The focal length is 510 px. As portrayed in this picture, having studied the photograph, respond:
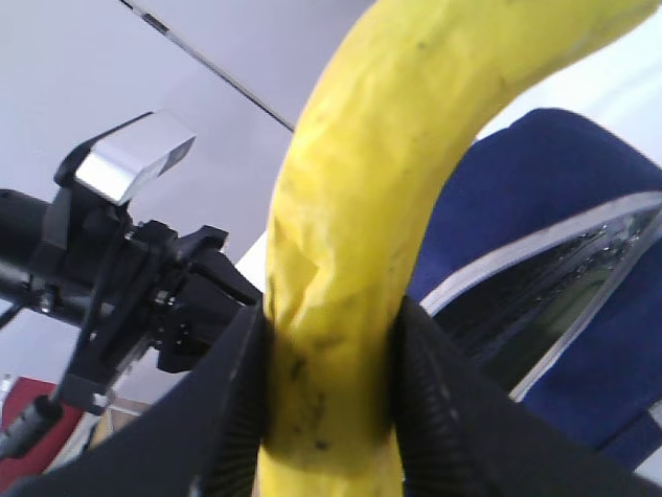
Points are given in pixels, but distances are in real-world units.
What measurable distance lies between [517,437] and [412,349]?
0.029 meters

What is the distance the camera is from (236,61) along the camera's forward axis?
2.944ft

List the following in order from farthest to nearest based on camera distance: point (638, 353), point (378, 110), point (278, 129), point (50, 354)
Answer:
point (50, 354)
point (278, 129)
point (638, 353)
point (378, 110)

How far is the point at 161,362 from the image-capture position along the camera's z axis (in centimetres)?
25.8

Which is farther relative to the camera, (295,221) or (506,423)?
(295,221)

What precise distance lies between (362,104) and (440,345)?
4.6 cm

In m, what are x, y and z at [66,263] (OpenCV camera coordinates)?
(-0.128, 0.007, 0.252)

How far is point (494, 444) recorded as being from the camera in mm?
68

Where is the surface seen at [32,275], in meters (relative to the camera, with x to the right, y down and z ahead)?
(-0.149, 0.013, 0.260)

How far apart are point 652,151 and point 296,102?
0.688 meters

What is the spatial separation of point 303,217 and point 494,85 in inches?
1.58

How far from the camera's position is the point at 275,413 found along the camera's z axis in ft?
0.344

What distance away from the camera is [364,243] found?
0.093 meters

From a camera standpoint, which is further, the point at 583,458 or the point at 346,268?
the point at 346,268

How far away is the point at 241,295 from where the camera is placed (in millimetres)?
268

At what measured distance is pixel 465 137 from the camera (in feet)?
0.299

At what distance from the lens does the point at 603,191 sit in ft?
0.655

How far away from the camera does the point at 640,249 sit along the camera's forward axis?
0.630ft

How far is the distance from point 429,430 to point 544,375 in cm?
13.7

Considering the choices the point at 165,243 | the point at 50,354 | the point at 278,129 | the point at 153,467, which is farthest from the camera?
the point at 50,354

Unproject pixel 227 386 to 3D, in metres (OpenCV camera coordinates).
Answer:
(-0.017, 0.022, 0.083)

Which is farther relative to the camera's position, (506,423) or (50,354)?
(50,354)

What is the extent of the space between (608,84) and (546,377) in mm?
358
